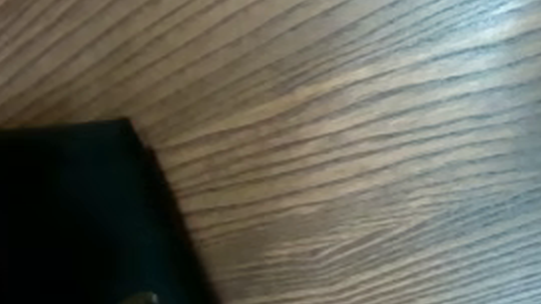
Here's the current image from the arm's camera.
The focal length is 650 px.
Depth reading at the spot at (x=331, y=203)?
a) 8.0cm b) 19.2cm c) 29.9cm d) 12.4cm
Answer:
c) 29.9cm
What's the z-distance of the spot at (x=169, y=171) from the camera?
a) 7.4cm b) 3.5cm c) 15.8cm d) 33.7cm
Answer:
d) 33.7cm
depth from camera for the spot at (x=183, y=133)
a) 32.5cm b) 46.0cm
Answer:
a) 32.5cm
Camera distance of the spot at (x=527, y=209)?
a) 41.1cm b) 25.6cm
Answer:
b) 25.6cm
